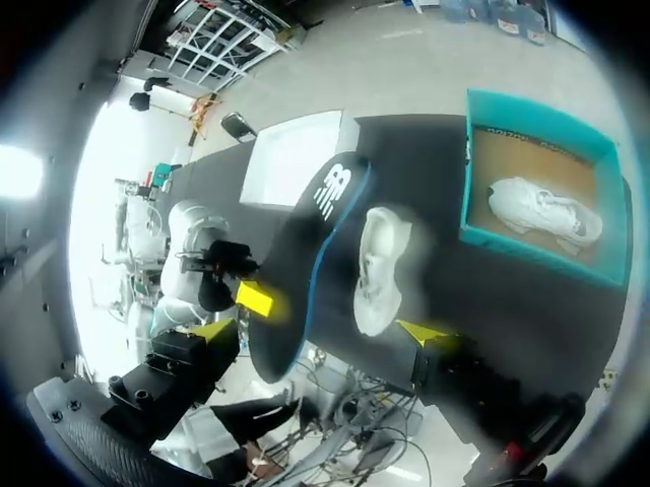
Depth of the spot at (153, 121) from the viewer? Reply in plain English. Roughly 283.0 centimetres from the viewpoint.
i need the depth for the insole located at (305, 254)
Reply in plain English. Estimated at 18.8 centimetres.
